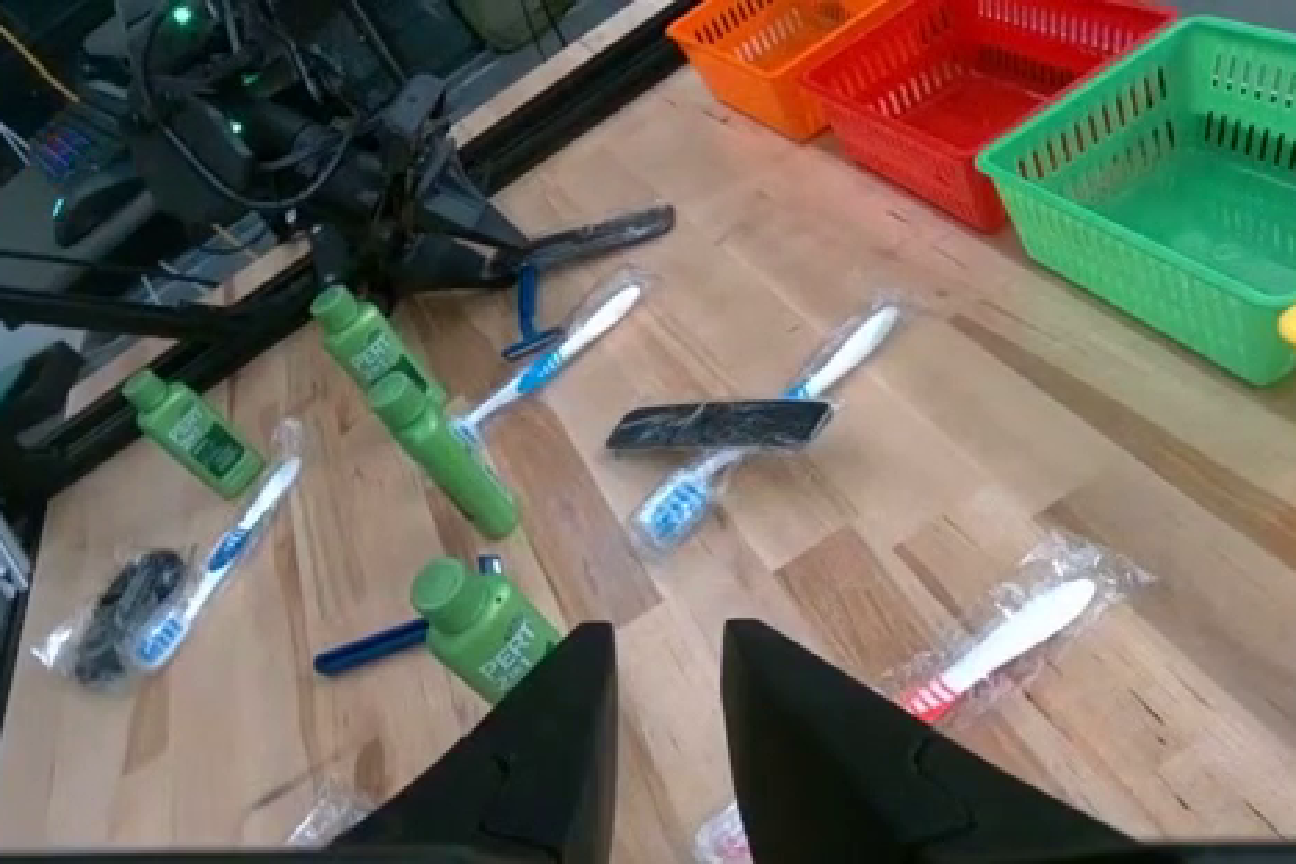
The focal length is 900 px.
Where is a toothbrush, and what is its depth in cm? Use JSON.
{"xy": [164, 635], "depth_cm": 52.6}
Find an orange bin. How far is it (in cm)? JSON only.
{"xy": [754, 78], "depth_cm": 55.5}
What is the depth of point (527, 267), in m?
0.602
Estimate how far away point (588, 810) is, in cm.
7.0
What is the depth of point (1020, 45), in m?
0.479
